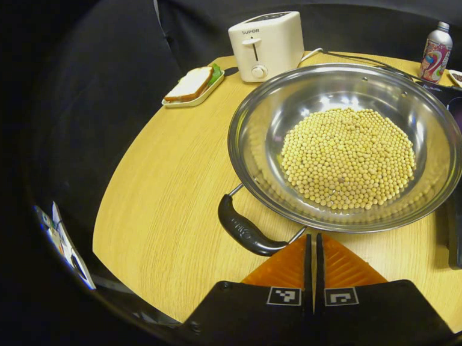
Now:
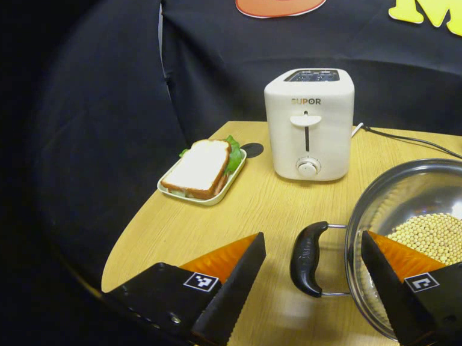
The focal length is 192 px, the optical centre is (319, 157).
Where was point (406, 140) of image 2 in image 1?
[357, 59]
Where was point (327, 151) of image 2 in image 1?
[271, 59]
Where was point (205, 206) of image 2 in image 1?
[192, 106]
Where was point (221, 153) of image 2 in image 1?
[206, 73]
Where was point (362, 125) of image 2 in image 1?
[320, 50]
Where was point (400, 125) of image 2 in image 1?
[363, 55]
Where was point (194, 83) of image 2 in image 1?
[188, 36]
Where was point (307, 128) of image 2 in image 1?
[253, 46]
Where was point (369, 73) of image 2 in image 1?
[331, 14]
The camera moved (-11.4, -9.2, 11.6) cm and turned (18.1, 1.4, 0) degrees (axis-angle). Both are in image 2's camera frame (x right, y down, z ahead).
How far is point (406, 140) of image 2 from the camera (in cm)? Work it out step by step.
Same point in image 1: (357, 59)
Lens distortion: too large to triangulate
Depth ~ 40.3 cm
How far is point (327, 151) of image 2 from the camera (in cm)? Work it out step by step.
Same point in image 1: (271, 59)
Lens distortion: too large to triangulate
Depth ~ 25.2 cm
